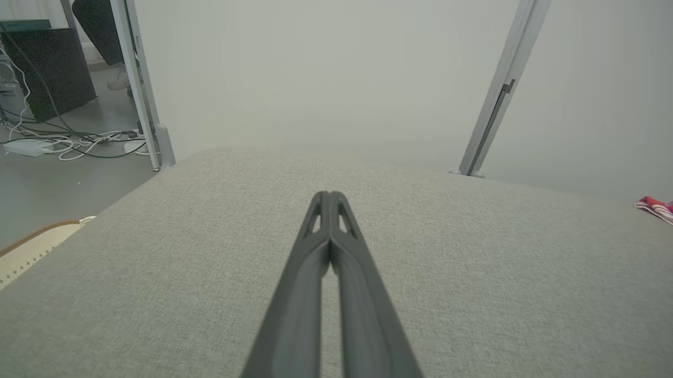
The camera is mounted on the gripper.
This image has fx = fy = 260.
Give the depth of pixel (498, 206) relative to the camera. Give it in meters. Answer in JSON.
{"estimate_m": 0.359}
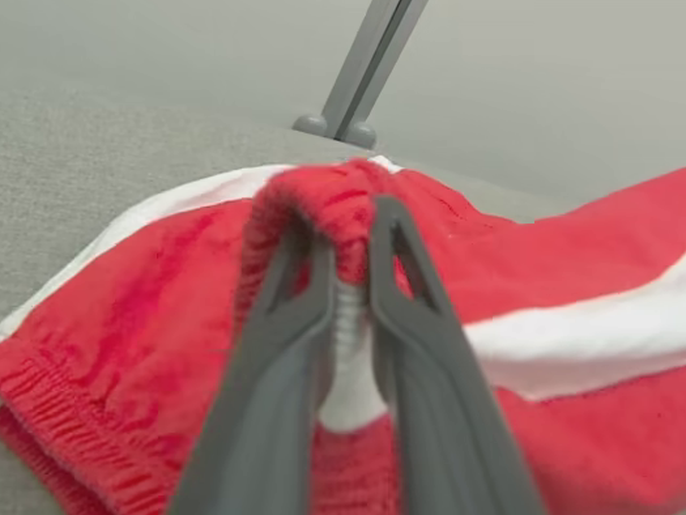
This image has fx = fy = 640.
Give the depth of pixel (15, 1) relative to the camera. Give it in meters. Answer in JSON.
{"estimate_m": 0.579}
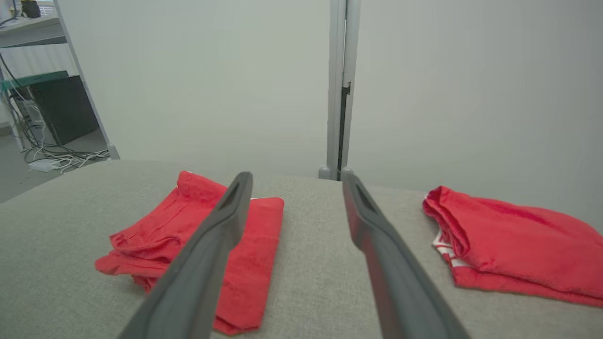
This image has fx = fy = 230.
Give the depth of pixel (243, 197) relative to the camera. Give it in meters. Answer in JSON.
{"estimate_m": 0.090}
